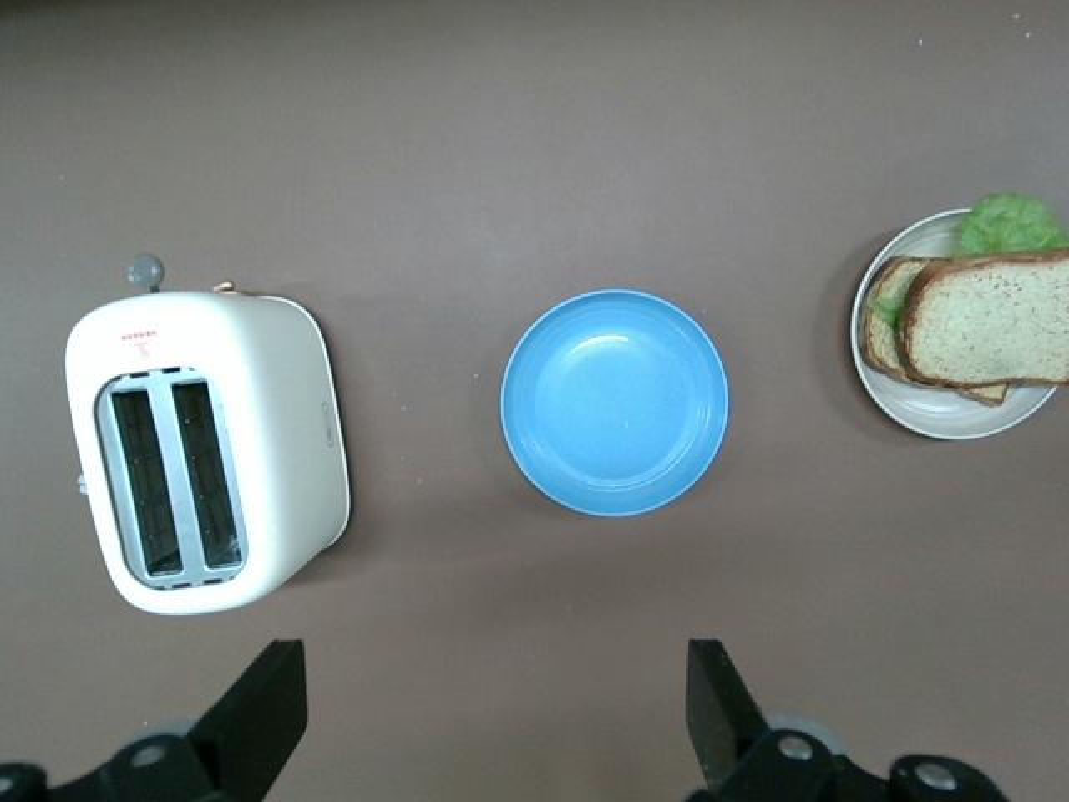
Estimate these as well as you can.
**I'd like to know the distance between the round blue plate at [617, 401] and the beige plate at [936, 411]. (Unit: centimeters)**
28.7 cm

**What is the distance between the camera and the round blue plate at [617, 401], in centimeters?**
57.7 cm

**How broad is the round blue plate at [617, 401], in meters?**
0.198 m

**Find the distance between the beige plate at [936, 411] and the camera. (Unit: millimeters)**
577 mm

